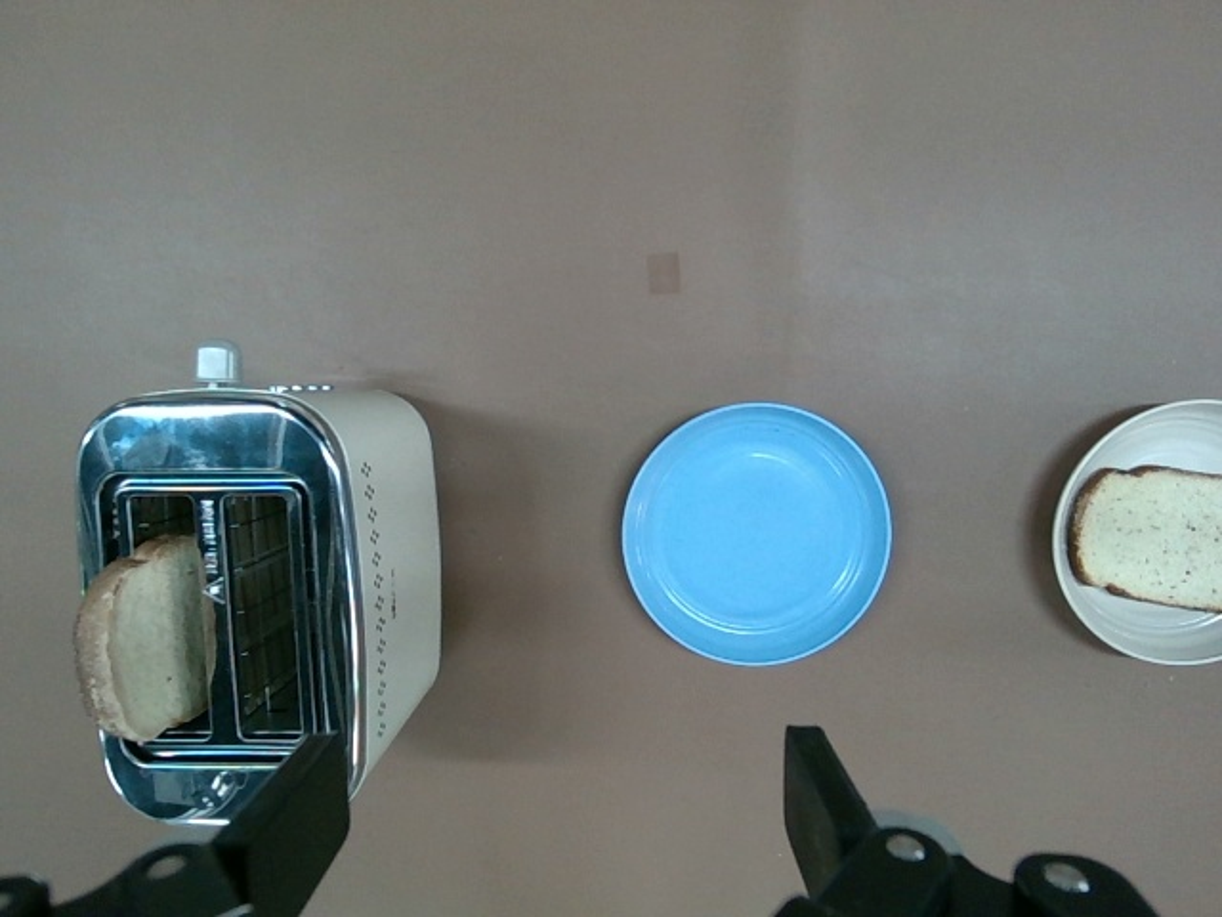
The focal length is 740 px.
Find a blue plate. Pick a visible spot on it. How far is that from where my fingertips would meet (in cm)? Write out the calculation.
Where the fingertips would meet: pixel (570, 746), depth ~ 16.4 cm
Blue plate: pixel (757, 516), depth ~ 56.1 cm
Ahead = object depth - fingertip depth = 56.1 - 16.4 = 39.7 cm
Right of the fingertips ~ 11.6 cm
Down from the fingertips ~ -2.4 cm
Distance = sqrt(ahead**2 + right**2 + down**2) = sqrt(39.7**2 + 11.6**2 + (-2.4)**2) = 41.4 cm
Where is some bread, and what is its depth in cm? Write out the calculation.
Location: (146, 619)
Edges: (145, 543), (145, 740)
Span in the image = 740 - 543 = 197 px
True span ~ 10.3 cm
Depth = focal length * true span / span in the image = 740 * 10.3 / 197 = 38.7 cm
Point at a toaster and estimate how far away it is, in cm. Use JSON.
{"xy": [302, 488], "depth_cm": 39.4}
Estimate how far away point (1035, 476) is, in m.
0.558
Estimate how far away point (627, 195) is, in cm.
54.5
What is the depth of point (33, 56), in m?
0.549
